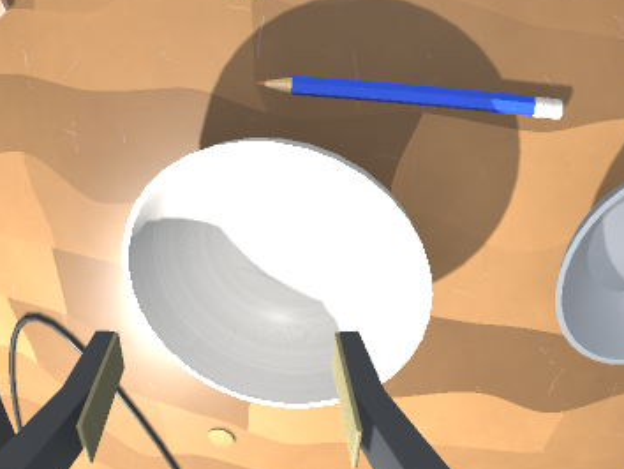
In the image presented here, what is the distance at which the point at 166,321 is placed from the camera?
24.5 centimetres

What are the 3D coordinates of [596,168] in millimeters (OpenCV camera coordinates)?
(134, -26, 219)

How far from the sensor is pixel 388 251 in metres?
0.24

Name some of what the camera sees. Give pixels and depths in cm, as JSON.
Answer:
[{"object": "pencil", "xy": [418, 96], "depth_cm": 21.0}, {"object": "bowl", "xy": [274, 268], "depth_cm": 26.5}, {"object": "coin", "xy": [221, 438], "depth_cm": 34.1}]

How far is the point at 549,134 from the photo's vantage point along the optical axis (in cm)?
21.6

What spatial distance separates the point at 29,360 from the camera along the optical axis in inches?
13.79

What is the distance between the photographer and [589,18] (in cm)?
18.9

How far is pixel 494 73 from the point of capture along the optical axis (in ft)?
0.68

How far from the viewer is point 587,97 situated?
20.5 centimetres

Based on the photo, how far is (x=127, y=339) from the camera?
31.5 centimetres

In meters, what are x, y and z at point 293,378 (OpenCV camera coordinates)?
(-0.008, 0.072, 0.255)
